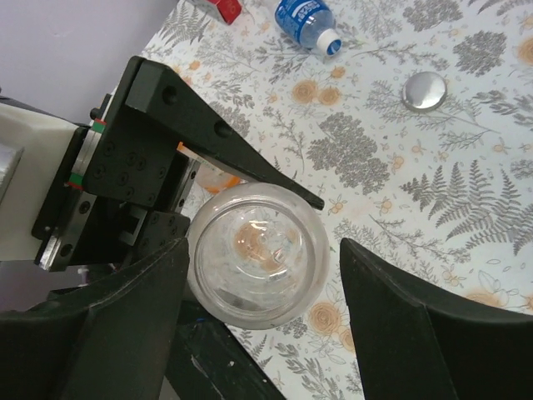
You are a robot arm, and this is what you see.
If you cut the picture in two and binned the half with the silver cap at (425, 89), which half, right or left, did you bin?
right

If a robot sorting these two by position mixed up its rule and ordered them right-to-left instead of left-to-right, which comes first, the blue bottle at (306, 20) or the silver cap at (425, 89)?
the silver cap

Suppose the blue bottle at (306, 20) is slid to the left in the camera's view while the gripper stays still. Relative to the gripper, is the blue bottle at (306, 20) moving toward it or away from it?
toward it

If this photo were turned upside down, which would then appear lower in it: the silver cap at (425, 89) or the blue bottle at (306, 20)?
the blue bottle

